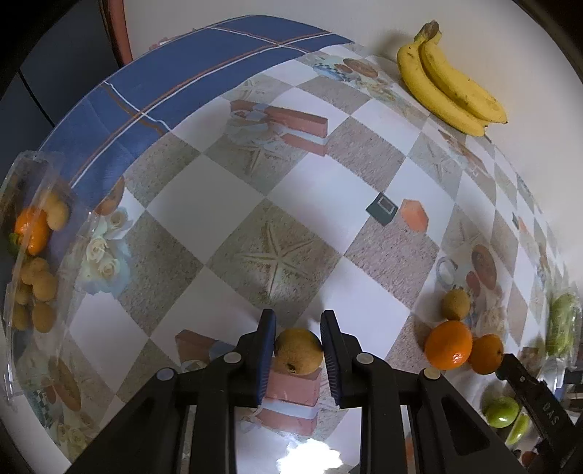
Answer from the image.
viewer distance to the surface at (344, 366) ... 7 cm
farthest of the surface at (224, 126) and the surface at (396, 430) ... the surface at (224, 126)
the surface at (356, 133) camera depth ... 18 cm
